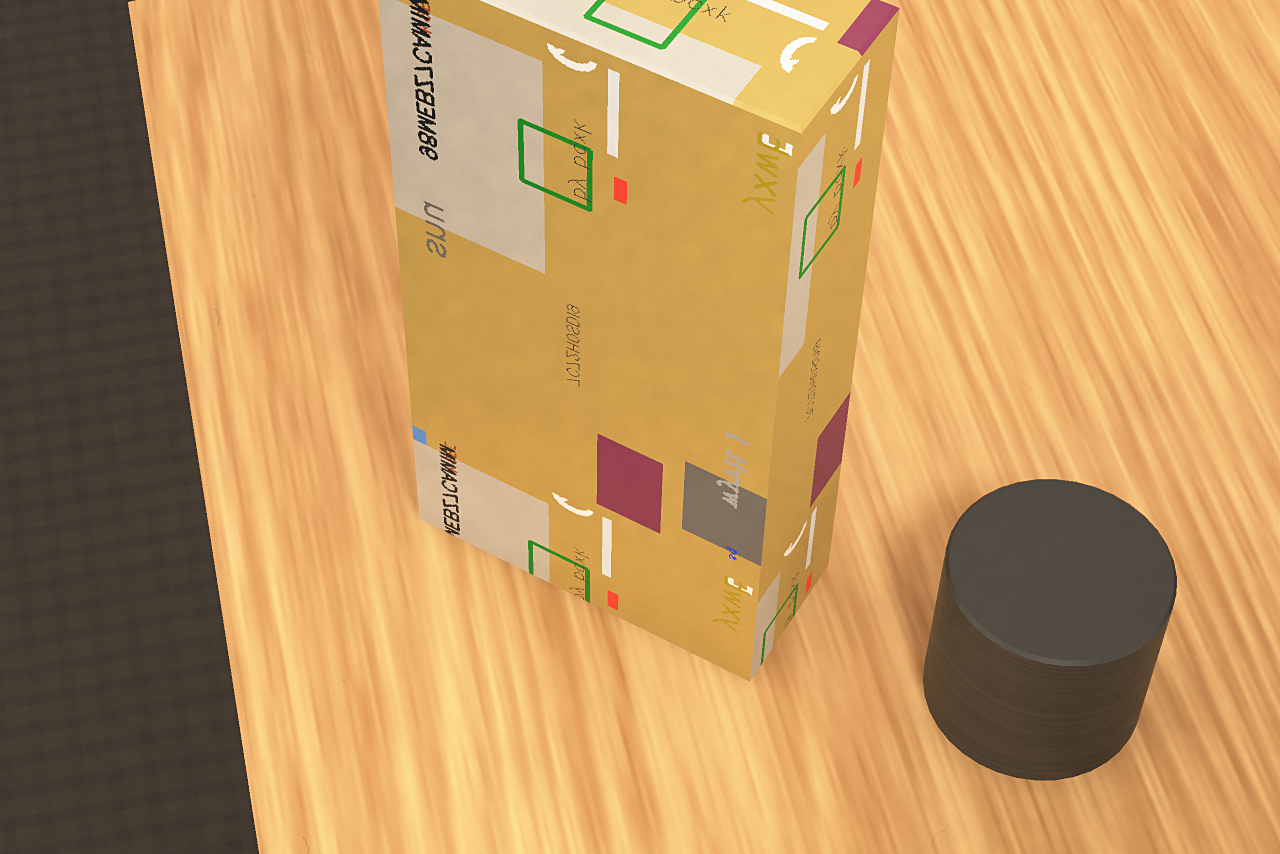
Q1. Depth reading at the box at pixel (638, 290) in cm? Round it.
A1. about 48 cm

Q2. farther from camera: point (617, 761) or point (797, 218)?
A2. point (617, 761)

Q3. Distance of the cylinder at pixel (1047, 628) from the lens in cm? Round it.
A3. about 51 cm

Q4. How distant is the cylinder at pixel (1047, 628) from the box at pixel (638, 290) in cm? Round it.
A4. about 11 cm

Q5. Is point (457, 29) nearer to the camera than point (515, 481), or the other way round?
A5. point (457, 29)

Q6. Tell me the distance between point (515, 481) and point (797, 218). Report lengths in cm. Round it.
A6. about 13 cm

